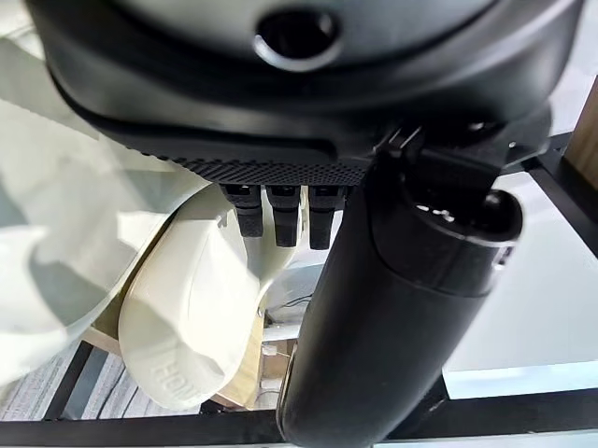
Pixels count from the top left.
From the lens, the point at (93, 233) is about 0.129 m away.
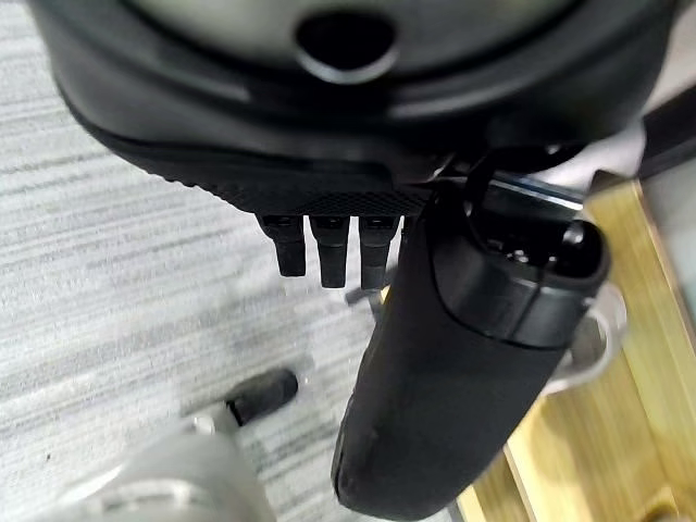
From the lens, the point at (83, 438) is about 0.518 m away.
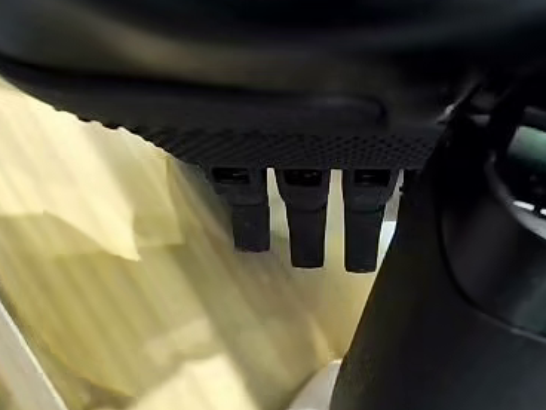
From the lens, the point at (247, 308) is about 0.259 m away.
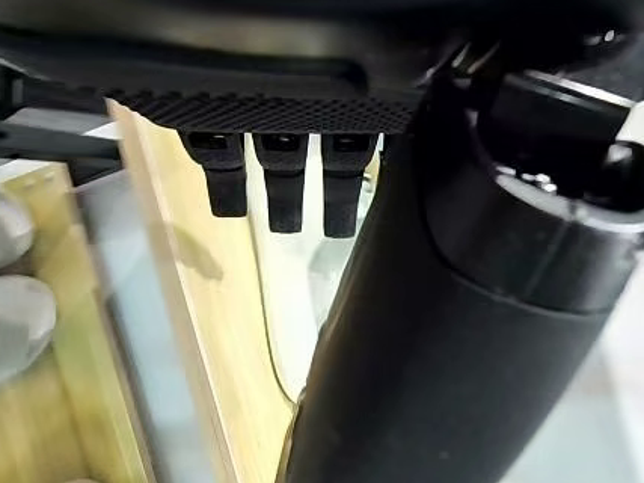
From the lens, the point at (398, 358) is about 0.071 m away.
